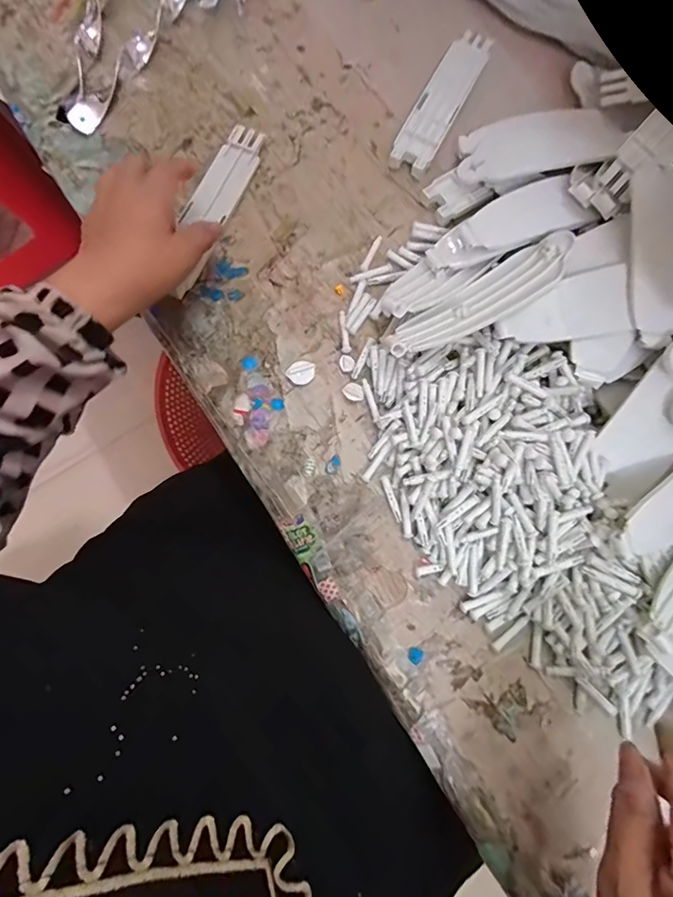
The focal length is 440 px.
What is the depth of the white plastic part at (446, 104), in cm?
42.3
